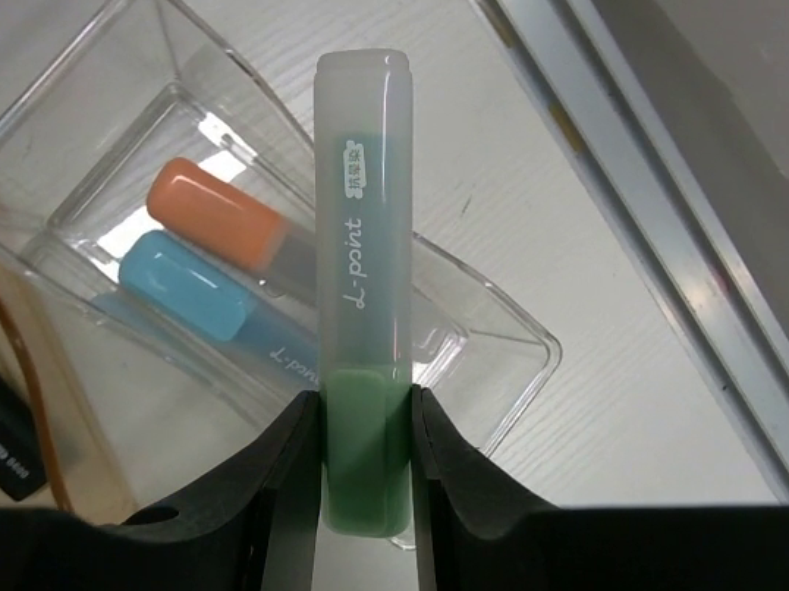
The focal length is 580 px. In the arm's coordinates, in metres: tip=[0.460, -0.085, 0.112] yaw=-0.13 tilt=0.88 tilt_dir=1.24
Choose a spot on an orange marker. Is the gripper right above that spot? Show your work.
Orange marker: at (198, 206)
Where the gripper would land: (368, 401)
Gap right in the picture ≈ -0.045 m
Gap up in the picture ≈ 0.060 m
Picture right, in the arm's axes = (cos(yaw), sin(yaw)) = (cos(-0.13), sin(-0.13)) = (0.992, -0.130)
Picture up, in the arm's axes = (-sin(yaw), cos(yaw)) = (0.130, 0.992)
Move = gap right × picture right + gap up × picture up = -0.045 × (0.992, -0.130) + 0.060 × (0.130, 0.992) = (-0.037, 0.065) m
Goal = tip + move = (0.460, -0.085) + (-0.037, 0.065) = (0.423, -0.020) m
Distance to move = √((-0.037)² + 0.065²) = 0.075 m
Lined up (within 0.02 m)? 0.075 ≥ 0.02, so no
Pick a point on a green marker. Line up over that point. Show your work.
Green marker: at (361, 87)
Where the gripper would land: (368, 401)
Gap right in the picture ≈ -0.004 m
Gap up in the picture ≈ 0.072 m
Picture right, in the arm's axes = (cos(yaw), sin(yaw)) = (cos(-0.13), sin(-0.13)) = (0.992, -0.130)
Picture up, in the arm's axes = (-sin(yaw), cos(yaw)) = (0.130, 0.992)
Move = gap right × picture right + gap up × picture up = -0.004 × (0.992, -0.130) + 0.072 × (0.130, 0.992) = (0.005, 0.072) m
Goal = tip + move = (0.460, -0.085) + (0.005, 0.072) = (0.465, -0.013) m
Distance to move = √(0.005² + 0.072²) = 0.072 m
Lined up to begin with (within 0.02 m)? 0.072 ≥ 0.02, so no
